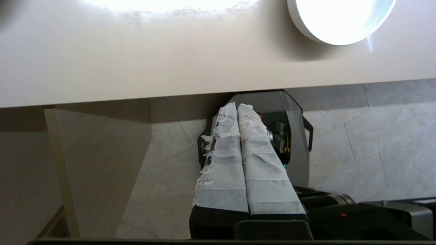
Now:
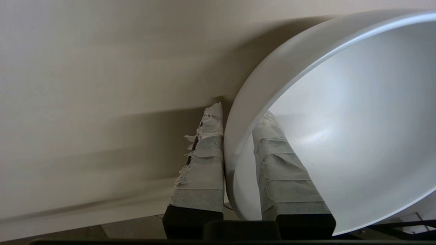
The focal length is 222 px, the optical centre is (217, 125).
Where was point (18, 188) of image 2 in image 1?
[172, 52]
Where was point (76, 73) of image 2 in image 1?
out of view
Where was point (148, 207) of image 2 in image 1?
[231, 89]
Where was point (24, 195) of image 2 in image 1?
[172, 58]
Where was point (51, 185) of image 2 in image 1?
[188, 54]
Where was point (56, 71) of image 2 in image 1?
out of view
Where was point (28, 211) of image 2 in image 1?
[169, 72]
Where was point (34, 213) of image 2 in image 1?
[171, 75]
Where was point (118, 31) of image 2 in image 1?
out of view
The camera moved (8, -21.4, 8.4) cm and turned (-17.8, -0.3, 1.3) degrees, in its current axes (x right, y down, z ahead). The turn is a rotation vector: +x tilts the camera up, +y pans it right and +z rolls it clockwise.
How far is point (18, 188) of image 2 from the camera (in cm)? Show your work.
Match in image 1: (172, 52)
Lens distortion: small
Corrected for the turn = (172, 52) rotated by (17.8, 0.3, -1.3) degrees = (163, -35)
Shift in y = -35 - 188 = -223 px
Pixels from centre = -35 - 125 = -160 px
Depth = (focal length * move down - pixels from centre * move ahead) / shift = (222 * (-21.4) - (-160) * 8.4) / (-223) = (-4750.8 - (-1344)) / (-223) = -3406.8 / (-223) = 15.3 cm
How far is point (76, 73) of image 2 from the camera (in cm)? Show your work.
Match in image 1: out of view, so can't triangulate
Depth ~ 11.7 cm
